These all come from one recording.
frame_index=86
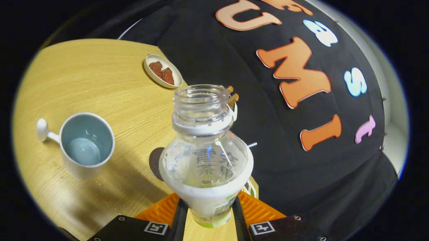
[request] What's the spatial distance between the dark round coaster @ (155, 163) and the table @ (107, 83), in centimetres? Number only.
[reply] 26.5
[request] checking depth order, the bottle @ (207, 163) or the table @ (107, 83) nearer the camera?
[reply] bottle
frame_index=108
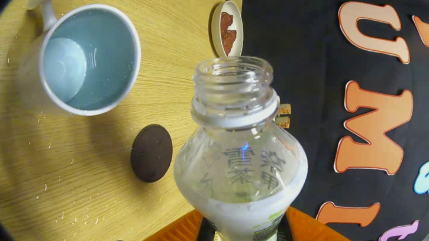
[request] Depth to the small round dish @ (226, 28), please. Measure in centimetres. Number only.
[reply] 47.5
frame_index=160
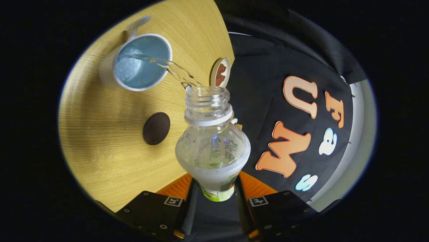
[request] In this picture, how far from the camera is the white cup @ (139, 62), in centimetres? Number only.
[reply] 11.3
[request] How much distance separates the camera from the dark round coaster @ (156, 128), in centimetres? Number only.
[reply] 25.6
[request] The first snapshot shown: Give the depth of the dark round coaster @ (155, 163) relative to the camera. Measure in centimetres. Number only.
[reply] 26.3
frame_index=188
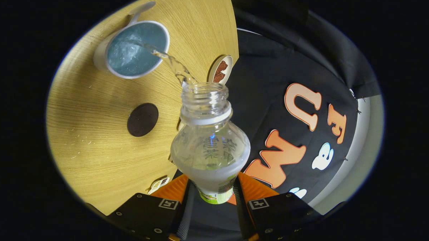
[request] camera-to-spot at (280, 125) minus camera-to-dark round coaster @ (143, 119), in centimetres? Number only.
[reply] 34.7
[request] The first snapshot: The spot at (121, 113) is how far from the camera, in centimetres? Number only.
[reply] 26.1
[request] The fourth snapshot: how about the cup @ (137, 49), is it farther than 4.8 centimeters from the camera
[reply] yep
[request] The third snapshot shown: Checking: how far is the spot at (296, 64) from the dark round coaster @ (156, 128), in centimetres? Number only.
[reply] 101.9
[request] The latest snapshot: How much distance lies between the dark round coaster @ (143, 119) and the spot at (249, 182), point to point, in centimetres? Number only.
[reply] 27.2
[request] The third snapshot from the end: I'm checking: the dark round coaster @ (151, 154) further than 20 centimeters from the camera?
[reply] yep
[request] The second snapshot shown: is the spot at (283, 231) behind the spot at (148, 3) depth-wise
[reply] nope
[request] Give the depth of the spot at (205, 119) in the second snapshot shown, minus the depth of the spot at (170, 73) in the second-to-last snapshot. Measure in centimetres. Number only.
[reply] -14.7
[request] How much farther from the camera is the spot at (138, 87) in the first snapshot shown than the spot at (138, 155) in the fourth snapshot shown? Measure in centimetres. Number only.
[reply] 6.9
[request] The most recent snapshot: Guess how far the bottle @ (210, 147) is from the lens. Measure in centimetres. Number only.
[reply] 7.7
